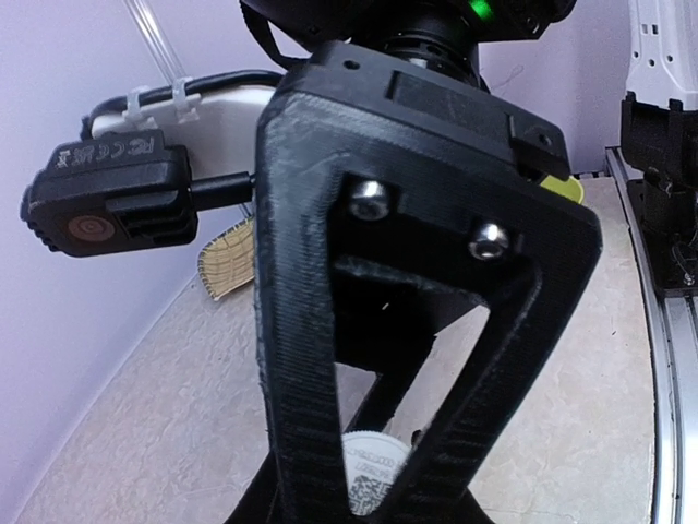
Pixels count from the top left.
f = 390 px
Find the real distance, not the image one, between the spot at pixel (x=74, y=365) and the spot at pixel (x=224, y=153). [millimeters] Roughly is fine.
Measured point to point, the spot at pixel (x=74, y=365) and the spot at pixel (x=224, y=153) are 620 millimetres apart.
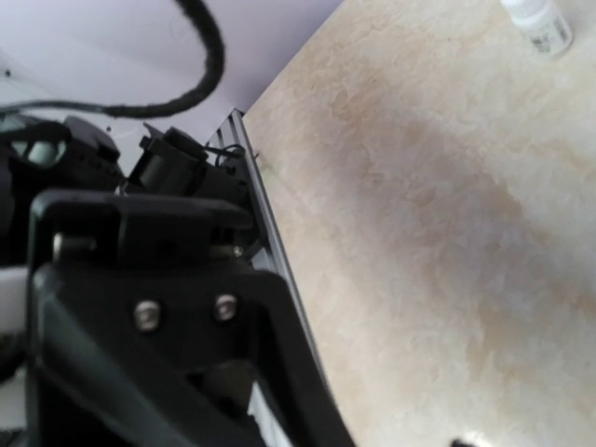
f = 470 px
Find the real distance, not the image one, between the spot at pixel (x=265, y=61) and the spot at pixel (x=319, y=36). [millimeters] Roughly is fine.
Measured point to point, the spot at pixel (x=265, y=61) and the spot at pixel (x=319, y=36) are 103 millimetres apart.
